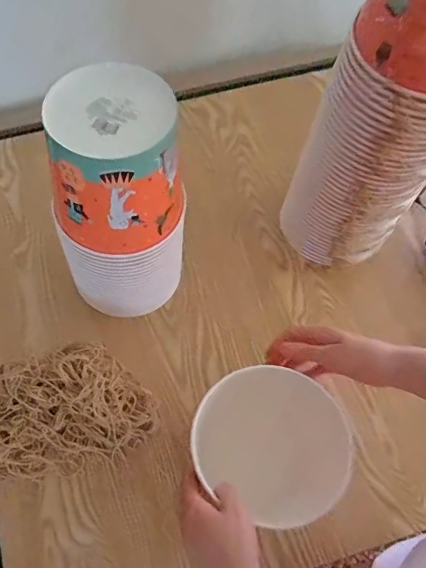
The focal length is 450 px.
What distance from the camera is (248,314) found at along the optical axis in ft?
2.216

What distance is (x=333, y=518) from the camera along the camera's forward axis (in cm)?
55.4

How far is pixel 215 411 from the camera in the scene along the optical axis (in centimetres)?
46.6

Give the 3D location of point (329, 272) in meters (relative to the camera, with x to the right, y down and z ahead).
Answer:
(0.177, -0.012, 0.733)

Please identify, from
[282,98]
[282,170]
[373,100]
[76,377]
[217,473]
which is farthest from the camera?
[282,98]

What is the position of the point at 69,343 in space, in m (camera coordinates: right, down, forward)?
(-0.206, 0.086, 0.612)

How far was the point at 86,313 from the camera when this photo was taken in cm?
63.9

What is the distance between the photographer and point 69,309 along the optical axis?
63.9 cm

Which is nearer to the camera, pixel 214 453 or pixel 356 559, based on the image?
pixel 214 453

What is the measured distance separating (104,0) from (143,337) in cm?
50.8

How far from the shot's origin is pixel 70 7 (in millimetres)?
728

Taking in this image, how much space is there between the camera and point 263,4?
663 millimetres

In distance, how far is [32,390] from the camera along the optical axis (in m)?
0.538

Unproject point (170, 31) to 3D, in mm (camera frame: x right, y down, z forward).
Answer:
(-70, -378, 735)

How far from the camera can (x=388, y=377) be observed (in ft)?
1.592

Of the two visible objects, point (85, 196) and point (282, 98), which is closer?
point (85, 196)

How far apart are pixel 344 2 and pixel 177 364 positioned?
1.666 feet

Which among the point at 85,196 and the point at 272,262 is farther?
the point at 272,262

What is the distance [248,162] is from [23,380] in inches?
20.75

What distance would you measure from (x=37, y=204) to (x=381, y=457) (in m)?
0.632

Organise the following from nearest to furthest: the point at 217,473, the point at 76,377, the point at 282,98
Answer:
the point at 217,473, the point at 76,377, the point at 282,98

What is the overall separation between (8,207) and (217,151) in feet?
1.223

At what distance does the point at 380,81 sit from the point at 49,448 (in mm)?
541
